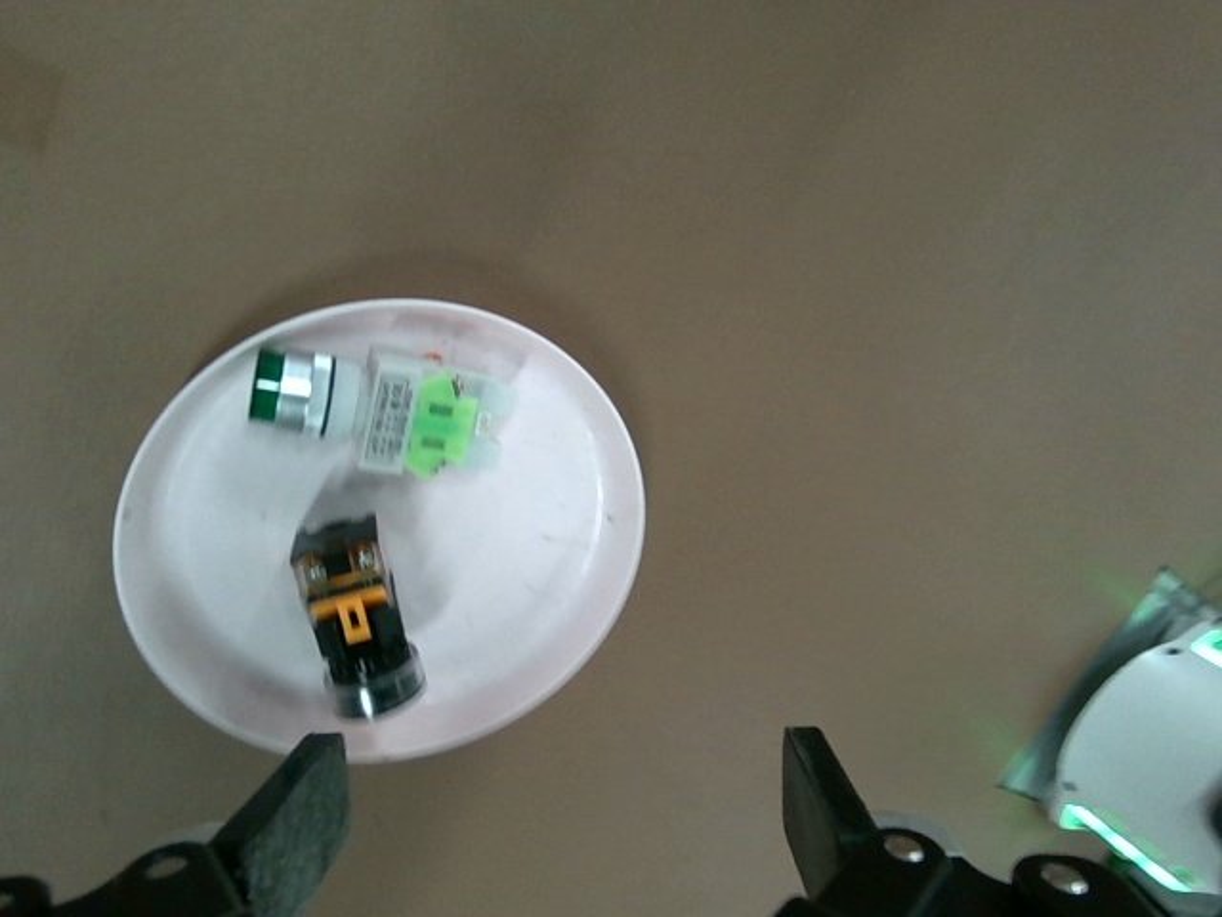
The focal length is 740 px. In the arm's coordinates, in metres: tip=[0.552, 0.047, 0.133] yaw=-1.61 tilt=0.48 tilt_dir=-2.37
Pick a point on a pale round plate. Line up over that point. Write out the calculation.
Pale round plate: at (545, 575)
Spot straight below the gripper: (457, 490)
Error right in the picture ≈ 0.032 m
Error up in the picture ≈ -0.047 m
Picture right, in the arm's axes = (cos(yaw), sin(yaw)) = (cos(-1.61), sin(-1.61)) = (-0.039, -0.999)
Picture up, in the arm's axes = (-sin(yaw), cos(yaw)) = (0.999, -0.039)
Move = error right × picture right + error up × picture up = 0.032 × (-0.039, -0.999) + (-0.047) × (0.999, -0.039) = (-0.048, -0.030) m
New position = tip + move = (0.552, 0.047) + (-0.048, -0.030) = (0.504, 0.017) m
Distance to move = √((-0.048)² + (-0.030)²) = 0.057 m
Lined up to begin with (within 0.02 m)? 0.057 ≥ 0.02, so no
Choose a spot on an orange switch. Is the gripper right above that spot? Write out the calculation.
Orange switch: at (354, 616)
Spot straight below the gripper: (457, 490)
Error right in the picture ≈ -0.044 m
Error up in the picture ≈ -0.024 m
Picture right, in the arm's axes = (cos(yaw), sin(yaw)) = (cos(-1.61), sin(-1.61)) = (-0.039, -0.999)
Picture up, in the arm's axes = (-sin(yaw), cos(yaw)) = (0.999, -0.039)
Move = error right × picture right + error up × picture up = -0.044 × (-0.039, -0.999) + (-0.024) × (0.999, -0.039) = (-0.022, 0.045) m
New position = tip + move = (0.552, 0.047) + (-0.022, 0.045) = (0.530, 0.092) m
Distance to move = √((-0.022)² + 0.045²) = 0.050 m
Lined up (within 0.02 m)? 0.050 ≥ 0.02, so no
